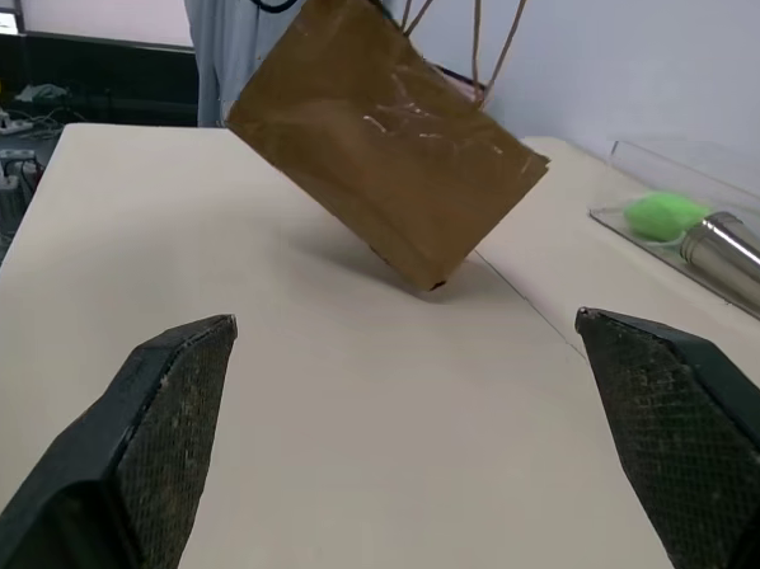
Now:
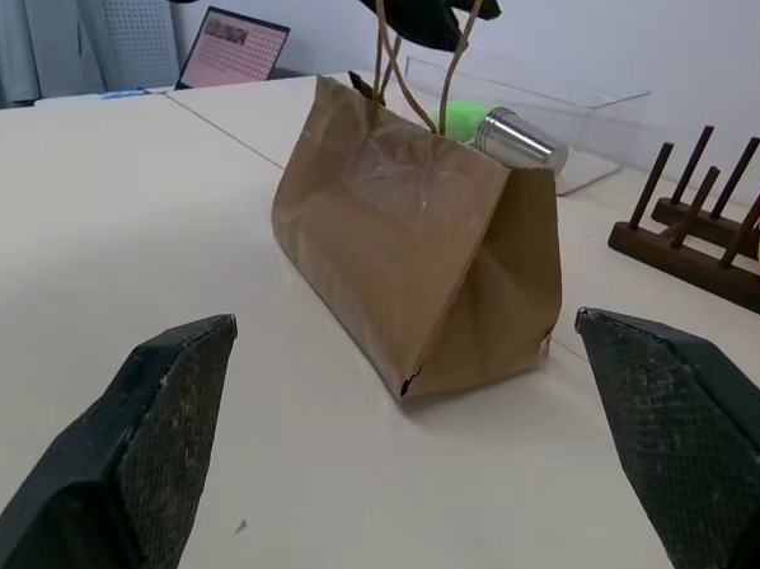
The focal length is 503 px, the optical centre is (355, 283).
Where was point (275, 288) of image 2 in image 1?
[429, 370]
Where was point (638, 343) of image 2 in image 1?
on the gripper
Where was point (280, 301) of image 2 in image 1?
[432, 387]
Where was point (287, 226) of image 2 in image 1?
moved
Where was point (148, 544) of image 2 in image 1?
on the gripper
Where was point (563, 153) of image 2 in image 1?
out of view
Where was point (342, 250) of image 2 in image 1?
moved
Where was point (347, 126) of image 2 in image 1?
moved
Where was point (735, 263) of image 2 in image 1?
out of view
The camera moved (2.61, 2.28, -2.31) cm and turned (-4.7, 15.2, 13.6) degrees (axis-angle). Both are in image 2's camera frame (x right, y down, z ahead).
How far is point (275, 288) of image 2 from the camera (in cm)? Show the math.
In image 1: (429, 370)
Lens distortion: small
With the camera's turn undone = (429, 370) rotated by (4.7, -15.2, -13.6) degrees = (309, 324)
Shift in y = 324 − 288 = 36 px
Pixels from centre = 324 − 283 = 41 px
Depth = (focal length × move down − pixels from centre × move ahead) ÷ shift = (503 × 2.28 − 41 × (-2.31)) ÷ 36 = (1146.84 − (-94.71)) ÷ 36 = 1241.55 ÷ 36 = 34.5 cm
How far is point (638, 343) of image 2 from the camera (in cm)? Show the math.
In image 1: it moves with the camera, so can't triangulate
Depth ≈ 8.2 cm
